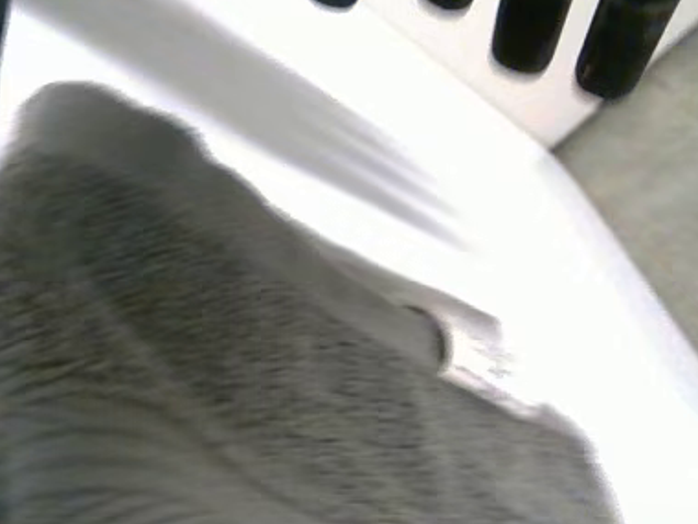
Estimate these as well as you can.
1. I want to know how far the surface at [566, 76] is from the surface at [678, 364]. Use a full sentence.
Between the surface at [566, 76] and the surface at [678, 364], the distance is 0.342 m.
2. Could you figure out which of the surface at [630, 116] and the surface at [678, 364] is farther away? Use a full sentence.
Of the surface at [630, 116] and the surface at [678, 364], the one farther from the camera is the surface at [630, 116].
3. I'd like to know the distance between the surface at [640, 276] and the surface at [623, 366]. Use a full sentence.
The straight-line distance between the surface at [640, 276] and the surface at [623, 366] is 0.265 m.
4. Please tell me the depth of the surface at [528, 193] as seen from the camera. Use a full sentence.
In camera coordinates, the surface at [528, 193] has a depth of 0.632 m.
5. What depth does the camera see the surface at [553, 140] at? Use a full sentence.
The distance between the lens and the surface at [553, 140] is 0.863 m.
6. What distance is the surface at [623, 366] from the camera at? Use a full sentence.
Seen from the camera, the surface at [623, 366] lies at a depth of 0.500 m.
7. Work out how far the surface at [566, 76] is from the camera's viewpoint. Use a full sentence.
The surface at [566, 76] appears at a camera distance of 0.795 m.
